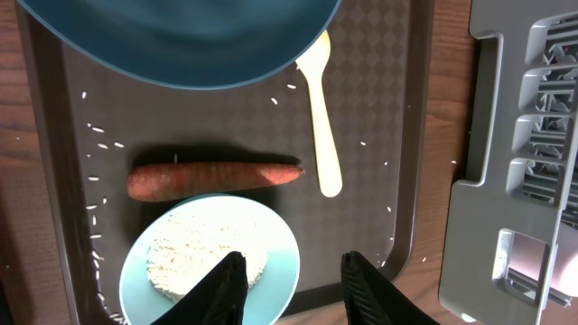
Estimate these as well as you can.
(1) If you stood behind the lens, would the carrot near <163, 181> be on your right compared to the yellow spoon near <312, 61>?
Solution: No
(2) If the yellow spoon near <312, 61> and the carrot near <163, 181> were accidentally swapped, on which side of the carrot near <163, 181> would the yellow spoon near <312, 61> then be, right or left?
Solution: Left
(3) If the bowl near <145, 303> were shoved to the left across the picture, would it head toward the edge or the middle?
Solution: The edge
